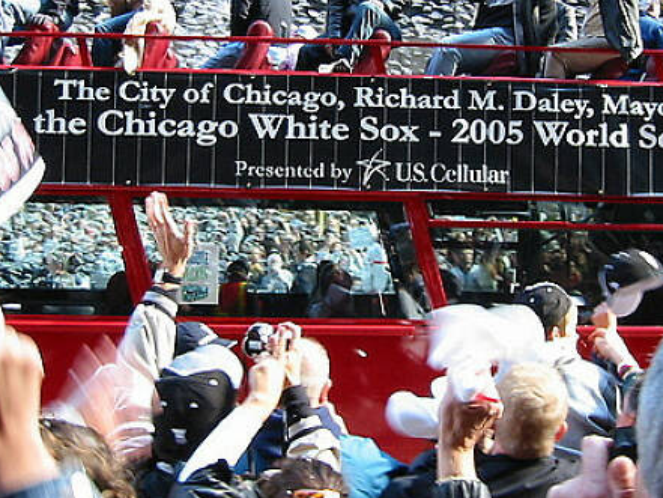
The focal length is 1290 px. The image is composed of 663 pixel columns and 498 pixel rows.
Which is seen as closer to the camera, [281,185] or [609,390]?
[609,390]

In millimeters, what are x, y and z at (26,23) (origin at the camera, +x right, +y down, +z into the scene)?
(-2104, -1557, 9069)

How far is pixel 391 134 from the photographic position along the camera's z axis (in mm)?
7880

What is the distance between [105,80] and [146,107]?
296 millimetres

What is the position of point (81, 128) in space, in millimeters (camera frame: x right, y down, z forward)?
(-1505, -727, 7915)

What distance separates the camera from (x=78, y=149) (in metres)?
7.92

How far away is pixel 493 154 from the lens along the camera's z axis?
788cm

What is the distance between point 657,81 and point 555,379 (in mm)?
5605

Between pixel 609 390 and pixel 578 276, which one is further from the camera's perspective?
pixel 578 276

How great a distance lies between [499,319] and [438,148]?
17.5ft

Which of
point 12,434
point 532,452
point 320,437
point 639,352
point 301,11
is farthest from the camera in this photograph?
point 301,11

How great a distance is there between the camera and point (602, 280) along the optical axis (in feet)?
24.5

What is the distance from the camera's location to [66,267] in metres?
8.00

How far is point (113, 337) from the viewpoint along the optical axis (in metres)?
7.78

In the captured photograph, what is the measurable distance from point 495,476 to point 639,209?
17.7 ft

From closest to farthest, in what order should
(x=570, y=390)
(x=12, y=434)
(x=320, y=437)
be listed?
(x=12, y=434) < (x=320, y=437) < (x=570, y=390)

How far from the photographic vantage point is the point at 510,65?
8204 millimetres

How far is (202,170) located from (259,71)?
0.70m

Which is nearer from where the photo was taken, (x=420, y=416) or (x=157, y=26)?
(x=420, y=416)

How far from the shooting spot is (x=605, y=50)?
7.93 meters

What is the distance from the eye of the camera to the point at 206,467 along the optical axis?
275 centimetres

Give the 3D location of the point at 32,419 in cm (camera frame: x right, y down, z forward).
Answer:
(-26, 15, 114)

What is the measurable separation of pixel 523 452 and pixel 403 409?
33 centimetres
